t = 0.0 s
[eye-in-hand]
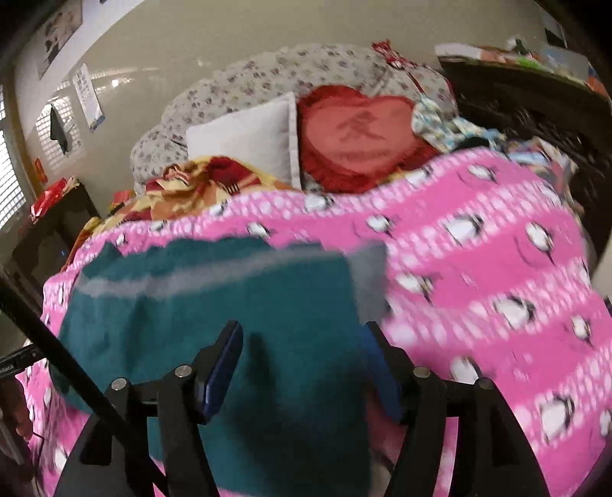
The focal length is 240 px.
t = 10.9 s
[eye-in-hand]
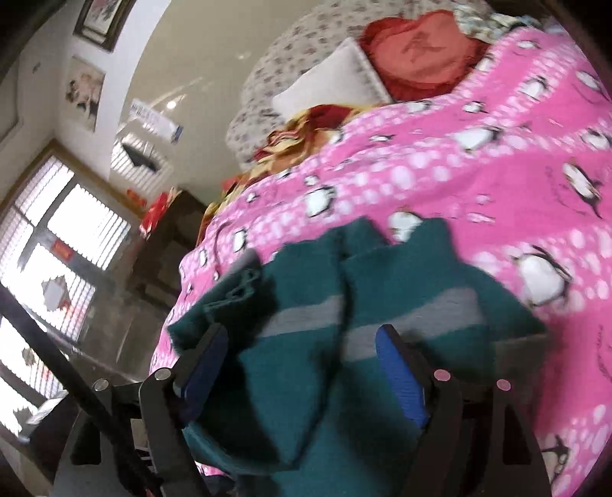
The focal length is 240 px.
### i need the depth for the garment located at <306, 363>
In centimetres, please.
14.3 cm

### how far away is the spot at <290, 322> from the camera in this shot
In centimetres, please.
17.8 cm

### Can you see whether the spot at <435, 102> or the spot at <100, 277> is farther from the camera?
the spot at <100, 277>

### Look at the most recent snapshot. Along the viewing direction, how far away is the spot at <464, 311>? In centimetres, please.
11.3 cm

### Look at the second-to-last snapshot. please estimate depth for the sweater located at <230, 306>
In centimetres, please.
15.6 cm

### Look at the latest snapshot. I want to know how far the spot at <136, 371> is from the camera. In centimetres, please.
184.1 cm

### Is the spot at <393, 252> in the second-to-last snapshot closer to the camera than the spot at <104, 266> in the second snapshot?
yes

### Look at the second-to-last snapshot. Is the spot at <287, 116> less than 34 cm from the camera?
no

